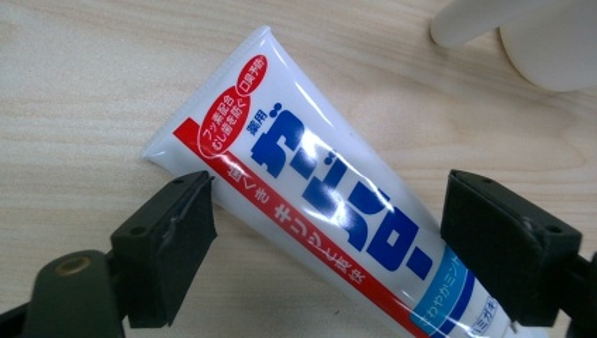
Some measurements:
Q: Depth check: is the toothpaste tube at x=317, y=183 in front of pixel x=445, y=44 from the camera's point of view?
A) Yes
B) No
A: A
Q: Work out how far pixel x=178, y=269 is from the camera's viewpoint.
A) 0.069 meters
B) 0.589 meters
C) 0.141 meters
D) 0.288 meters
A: A
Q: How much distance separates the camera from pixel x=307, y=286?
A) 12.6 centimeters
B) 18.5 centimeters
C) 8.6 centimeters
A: A
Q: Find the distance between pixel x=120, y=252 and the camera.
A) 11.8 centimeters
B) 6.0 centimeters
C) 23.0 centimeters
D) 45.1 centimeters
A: B
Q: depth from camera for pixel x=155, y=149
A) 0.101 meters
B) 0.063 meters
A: A
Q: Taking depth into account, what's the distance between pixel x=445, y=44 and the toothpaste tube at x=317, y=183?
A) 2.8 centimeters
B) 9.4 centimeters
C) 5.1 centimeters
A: B
